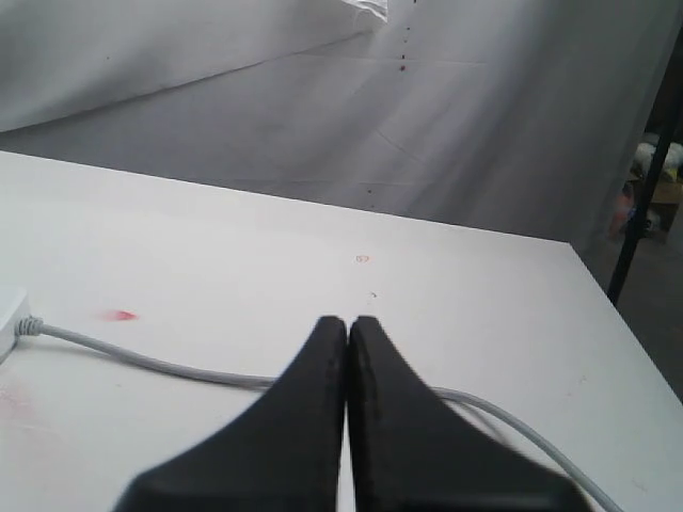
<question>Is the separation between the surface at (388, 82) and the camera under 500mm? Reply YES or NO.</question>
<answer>NO</answer>
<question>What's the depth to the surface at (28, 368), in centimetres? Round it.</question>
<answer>about 37cm</answer>
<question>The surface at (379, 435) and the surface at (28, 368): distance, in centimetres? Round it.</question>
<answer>about 38cm</answer>
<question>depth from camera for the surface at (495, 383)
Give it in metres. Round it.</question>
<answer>about 0.43m</answer>
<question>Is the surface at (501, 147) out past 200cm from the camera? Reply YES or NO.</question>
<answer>NO</answer>
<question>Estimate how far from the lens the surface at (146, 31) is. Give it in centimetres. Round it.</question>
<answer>about 94cm</answer>
